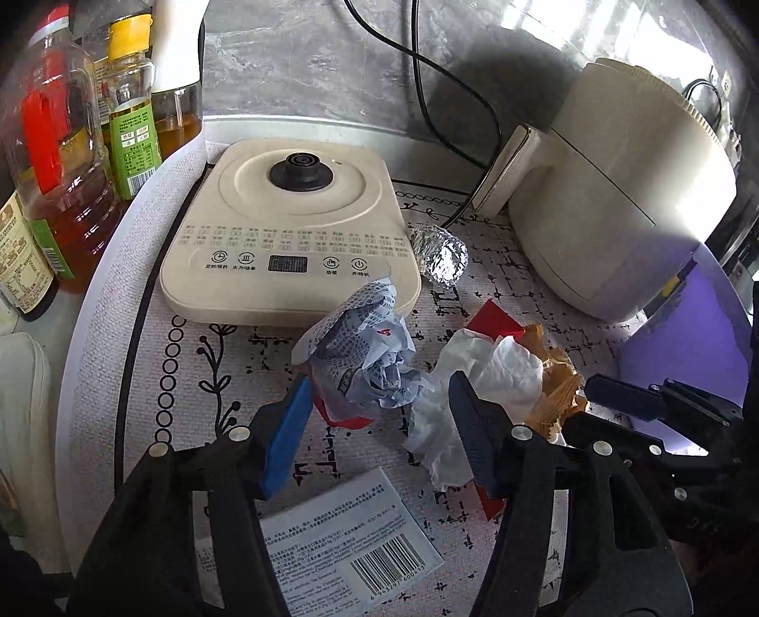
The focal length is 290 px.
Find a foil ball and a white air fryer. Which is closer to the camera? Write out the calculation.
Foil ball: at (441, 256), depth: about 20.1 cm
White air fryer: at (615, 196), depth: about 17.5 cm
Compare the depths: 17.5 < 20.1
Answer: white air fryer
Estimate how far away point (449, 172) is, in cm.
33.4
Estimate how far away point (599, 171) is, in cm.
18.2
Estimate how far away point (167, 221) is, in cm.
19.4
